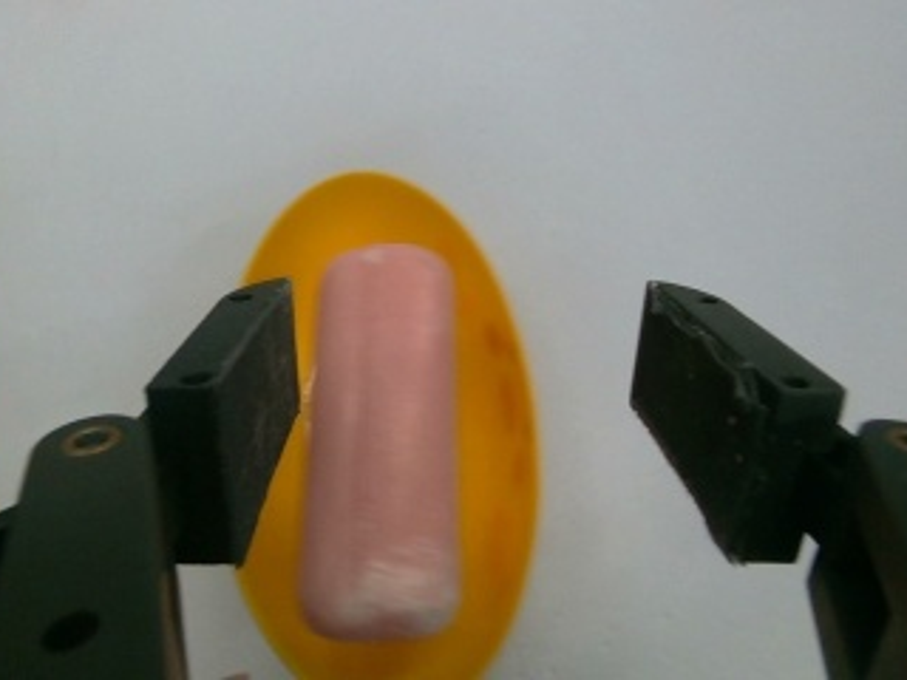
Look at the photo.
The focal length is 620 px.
### I'm about to grab the smooth pink sausage-shaped cylinder at (x=381, y=587). How wide is it? Report lengths in cm.
3.0

### Who is nearer to the camera, the smooth pink sausage-shaped cylinder at (x=381, y=587) or the oval orange dish at (x=364, y=208)?
smooth pink sausage-shaped cylinder

### Give me a length estimate for the smooth pink sausage-shaped cylinder at (x=381, y=587). Report lengths in cm.
8.2

